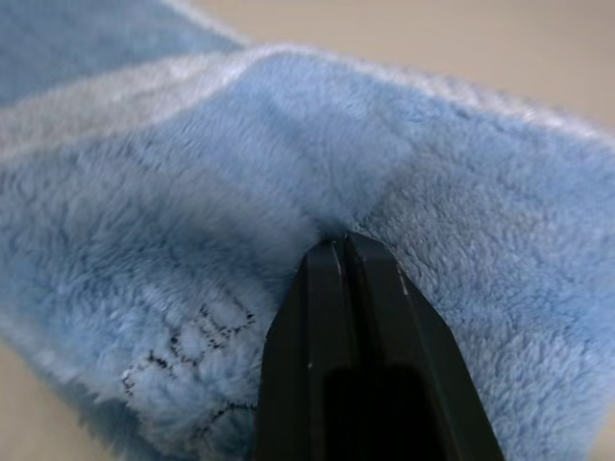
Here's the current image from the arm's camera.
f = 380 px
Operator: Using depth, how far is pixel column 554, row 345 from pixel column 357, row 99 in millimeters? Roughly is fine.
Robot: 76 mm
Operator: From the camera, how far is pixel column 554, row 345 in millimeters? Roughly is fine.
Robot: 80 mm
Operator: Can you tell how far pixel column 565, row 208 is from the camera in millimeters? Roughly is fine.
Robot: 91 mm
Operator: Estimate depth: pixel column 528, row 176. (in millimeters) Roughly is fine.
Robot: 94 mm
